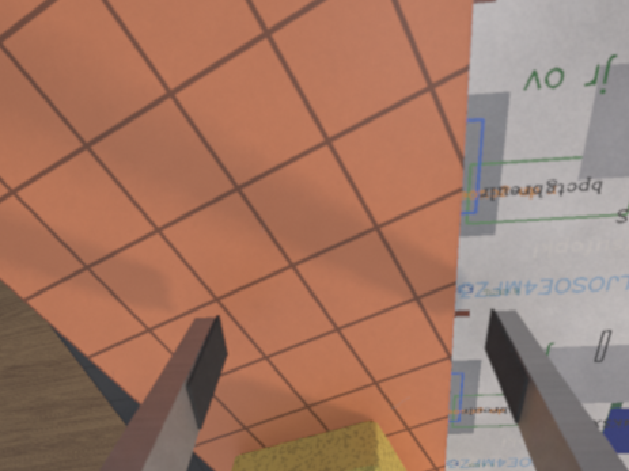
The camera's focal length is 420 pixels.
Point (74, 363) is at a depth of 1319 mm.
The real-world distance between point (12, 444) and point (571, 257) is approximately 1962 mm.
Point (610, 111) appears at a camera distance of 102 mm.
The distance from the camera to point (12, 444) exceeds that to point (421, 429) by 1384 mm.
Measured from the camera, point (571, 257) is 123 mm away.
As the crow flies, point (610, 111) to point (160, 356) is 165 mm.
